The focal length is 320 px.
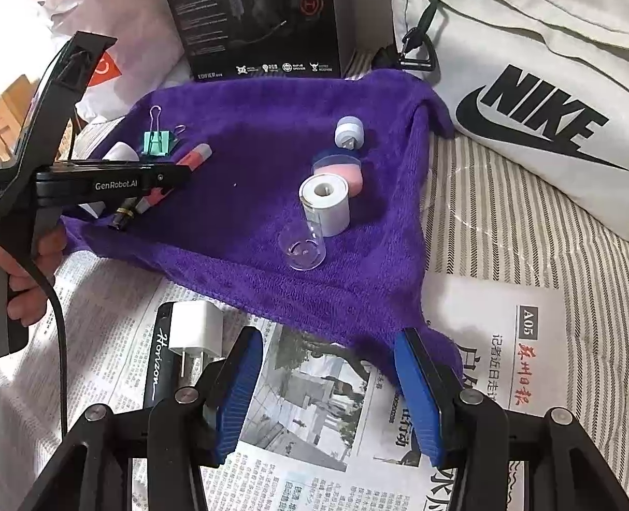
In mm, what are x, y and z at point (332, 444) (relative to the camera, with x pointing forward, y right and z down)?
(146, 8, 99)

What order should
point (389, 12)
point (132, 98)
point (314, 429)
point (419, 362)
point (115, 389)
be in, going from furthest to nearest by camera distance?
point (132, 98), point (389, 12), point (115, 389), point (314, 429), point (419, 362)

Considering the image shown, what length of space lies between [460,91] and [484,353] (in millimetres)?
197

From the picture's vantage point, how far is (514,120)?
18.9 cm

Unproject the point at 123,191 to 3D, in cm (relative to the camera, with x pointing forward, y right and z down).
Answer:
(17.0, -11.9, -3.9)

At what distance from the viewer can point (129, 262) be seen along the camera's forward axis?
22.5 centimetres

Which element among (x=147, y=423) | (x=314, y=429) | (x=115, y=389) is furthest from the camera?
(x=115, y=389)

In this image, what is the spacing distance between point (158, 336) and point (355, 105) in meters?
0.25

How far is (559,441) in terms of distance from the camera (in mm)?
51

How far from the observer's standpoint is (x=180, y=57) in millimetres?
358

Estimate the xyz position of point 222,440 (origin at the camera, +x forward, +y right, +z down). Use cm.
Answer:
(6.8, -2.4, 4.7)

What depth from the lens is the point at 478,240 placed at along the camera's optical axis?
0.20m

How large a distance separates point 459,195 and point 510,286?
84 millimetres

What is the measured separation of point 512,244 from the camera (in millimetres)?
192

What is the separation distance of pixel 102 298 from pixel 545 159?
1.214 ft

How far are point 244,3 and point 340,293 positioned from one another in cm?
33.8

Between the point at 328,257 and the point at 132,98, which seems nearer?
the point at 328,257

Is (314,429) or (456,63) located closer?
(314,429)

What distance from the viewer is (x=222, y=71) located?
1.184ft

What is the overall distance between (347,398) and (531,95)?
0.23m

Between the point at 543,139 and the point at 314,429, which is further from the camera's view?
the point at 543,139

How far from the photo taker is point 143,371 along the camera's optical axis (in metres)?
0.18

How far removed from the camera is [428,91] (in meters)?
0.23
